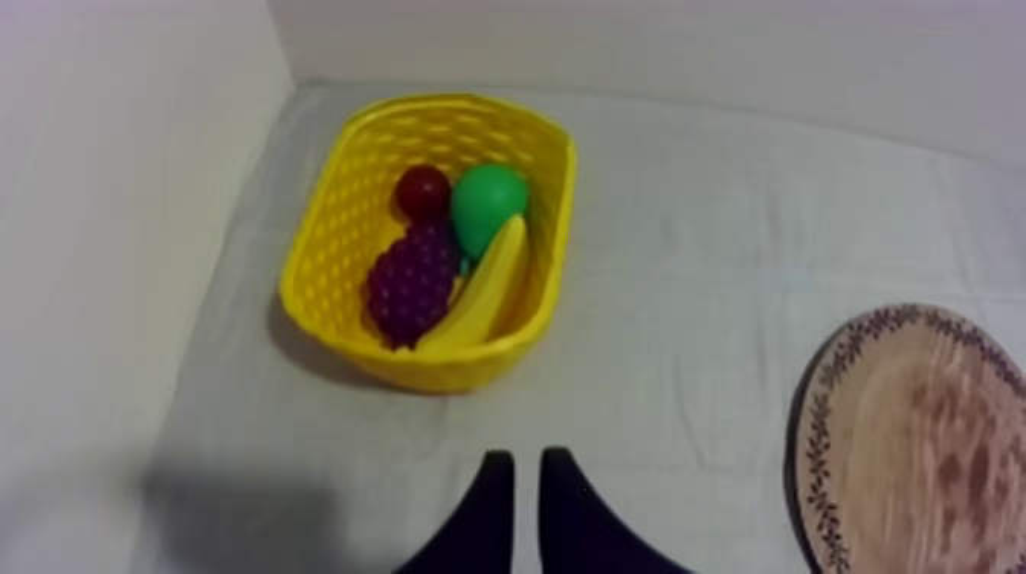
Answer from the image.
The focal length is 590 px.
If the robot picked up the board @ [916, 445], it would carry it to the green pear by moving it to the left in the frame.
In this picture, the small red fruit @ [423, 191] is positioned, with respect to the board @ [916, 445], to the left.
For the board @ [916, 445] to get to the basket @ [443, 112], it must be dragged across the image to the left.
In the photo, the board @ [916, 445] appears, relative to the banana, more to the right.
